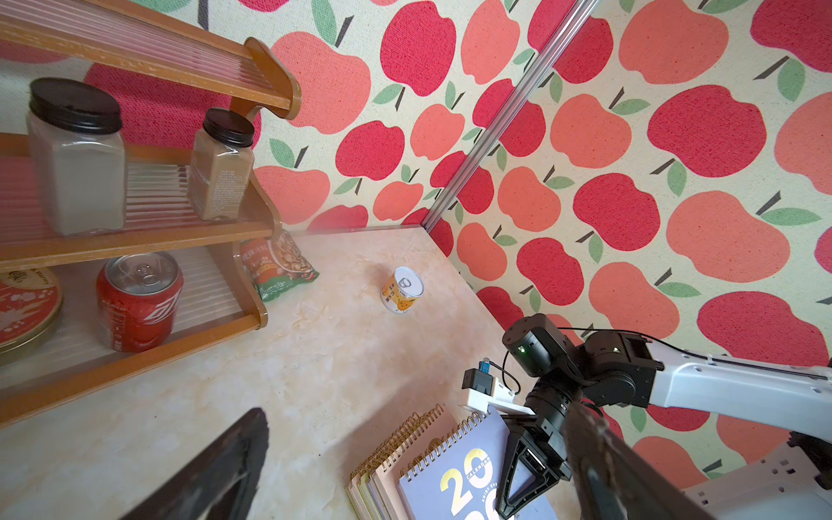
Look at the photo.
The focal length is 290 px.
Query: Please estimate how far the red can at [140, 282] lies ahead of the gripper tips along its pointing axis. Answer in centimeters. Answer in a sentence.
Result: The red can at [140, 282] lies ahead of the gripper tips, along the gripper axis, by 17.4 cm.
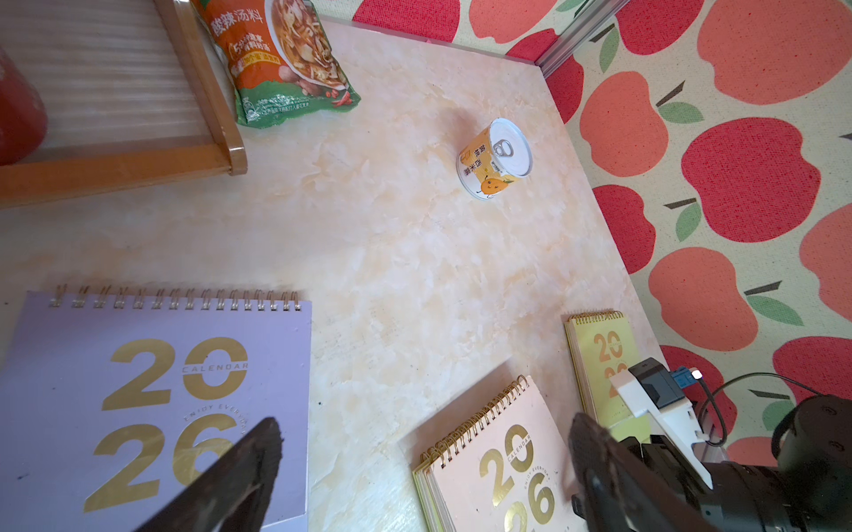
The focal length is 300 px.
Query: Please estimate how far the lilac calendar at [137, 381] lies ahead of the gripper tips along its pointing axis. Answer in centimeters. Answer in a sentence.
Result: The lilac calendar at [137, 381] lies ahead of the gripper tips, along the gripper axis, by 6.4 cm.
